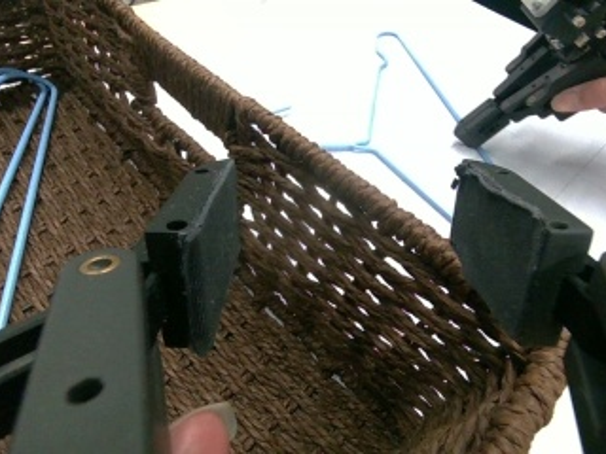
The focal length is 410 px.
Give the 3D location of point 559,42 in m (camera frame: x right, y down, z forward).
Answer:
(0.182, -0.131, 0.282)

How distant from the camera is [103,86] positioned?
27.5 centimetres

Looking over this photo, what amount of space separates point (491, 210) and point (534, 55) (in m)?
0.294

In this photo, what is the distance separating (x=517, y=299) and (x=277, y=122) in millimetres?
113

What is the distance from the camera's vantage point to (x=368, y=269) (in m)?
0.157

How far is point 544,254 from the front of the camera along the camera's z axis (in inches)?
3.03

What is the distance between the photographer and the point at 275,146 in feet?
0.549

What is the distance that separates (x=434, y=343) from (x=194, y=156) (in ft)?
0.514

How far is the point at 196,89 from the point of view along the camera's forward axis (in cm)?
19.2

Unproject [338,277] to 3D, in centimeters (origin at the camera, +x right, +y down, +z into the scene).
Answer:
(1.5, 2.1, 17.2)

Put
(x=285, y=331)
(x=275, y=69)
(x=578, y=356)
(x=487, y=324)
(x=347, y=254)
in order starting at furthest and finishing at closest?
(x=275, y=69), (x=285, y=331), (x=347, y=254), (x=487, y=324), (x=578, y=356)

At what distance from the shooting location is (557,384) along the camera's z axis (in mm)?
100

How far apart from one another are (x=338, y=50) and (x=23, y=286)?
1.184 feet

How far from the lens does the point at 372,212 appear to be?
5.59 inches

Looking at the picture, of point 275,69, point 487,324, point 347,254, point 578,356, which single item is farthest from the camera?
point 275,69

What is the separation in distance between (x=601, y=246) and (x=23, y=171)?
16.29 inches

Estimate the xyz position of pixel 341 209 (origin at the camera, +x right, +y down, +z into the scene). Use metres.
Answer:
(0.015, -0.007, 0.156)

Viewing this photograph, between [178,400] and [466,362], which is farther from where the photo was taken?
[178,400]

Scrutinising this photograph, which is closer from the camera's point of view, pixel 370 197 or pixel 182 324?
pixel 182 324

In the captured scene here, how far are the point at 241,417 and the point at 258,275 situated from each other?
72 millimetres

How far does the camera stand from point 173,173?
0.819ft

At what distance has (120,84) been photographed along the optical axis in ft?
0.828

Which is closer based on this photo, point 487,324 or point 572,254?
point 572,254
